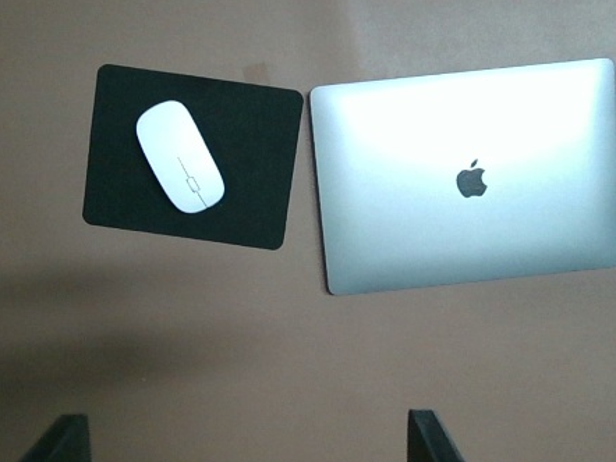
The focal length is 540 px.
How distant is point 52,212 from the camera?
1.762 feet

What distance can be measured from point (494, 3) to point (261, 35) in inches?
9.10

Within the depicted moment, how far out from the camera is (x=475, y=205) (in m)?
0.55

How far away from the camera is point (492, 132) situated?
54.2cm

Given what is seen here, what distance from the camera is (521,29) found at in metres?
0.54

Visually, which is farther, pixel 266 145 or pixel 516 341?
pixel 516 341

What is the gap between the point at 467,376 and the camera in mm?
580

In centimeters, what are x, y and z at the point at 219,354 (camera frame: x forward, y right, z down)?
(56.4, -9.3, 12.9)

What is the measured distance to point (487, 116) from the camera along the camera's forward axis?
1.772 feet

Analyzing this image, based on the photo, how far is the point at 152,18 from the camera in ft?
1.70

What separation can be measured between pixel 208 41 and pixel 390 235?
265 mm

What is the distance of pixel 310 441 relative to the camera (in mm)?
581

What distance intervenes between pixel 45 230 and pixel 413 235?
37.5 centimetres

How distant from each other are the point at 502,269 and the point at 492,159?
0.11 metres

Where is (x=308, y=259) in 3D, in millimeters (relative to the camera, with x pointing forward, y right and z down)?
(556, 0, 29)

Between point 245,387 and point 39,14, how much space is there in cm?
43.0

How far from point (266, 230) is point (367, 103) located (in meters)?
0.16

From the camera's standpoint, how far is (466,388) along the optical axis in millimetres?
581

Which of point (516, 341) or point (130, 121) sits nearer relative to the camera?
point (130, 121)

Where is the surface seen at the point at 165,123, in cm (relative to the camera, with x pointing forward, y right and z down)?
(51.3, -13.8, -10.4)

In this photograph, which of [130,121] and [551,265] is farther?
[551,265]
